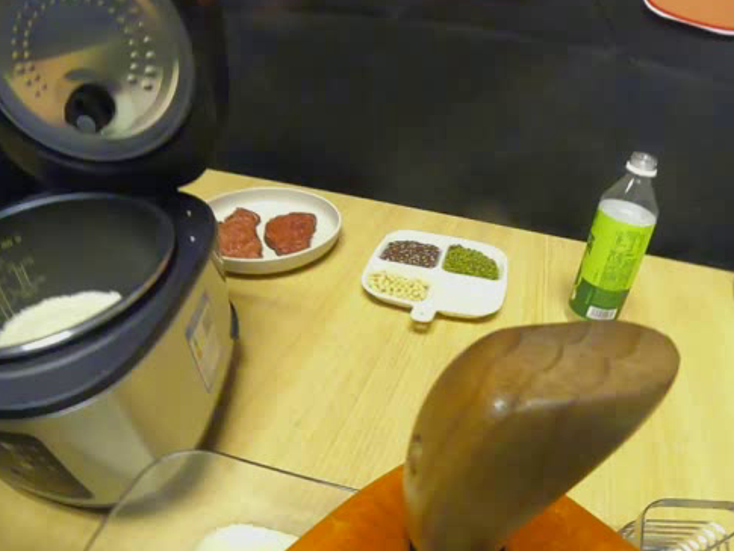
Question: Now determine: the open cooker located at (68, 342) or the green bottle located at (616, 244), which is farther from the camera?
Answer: The green bottle.

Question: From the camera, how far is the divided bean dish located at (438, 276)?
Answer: Roughly 52.0 centimetres from the viewpoint.

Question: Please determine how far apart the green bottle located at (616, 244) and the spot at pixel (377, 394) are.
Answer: Roughly 26.3 centimetres in a straight line.

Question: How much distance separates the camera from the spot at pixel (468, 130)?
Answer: Approximately 64.5 centimetres.

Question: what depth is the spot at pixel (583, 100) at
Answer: Looks like 55.9 centimetres.

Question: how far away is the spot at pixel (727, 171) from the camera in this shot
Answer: About 53.2 centimetres.

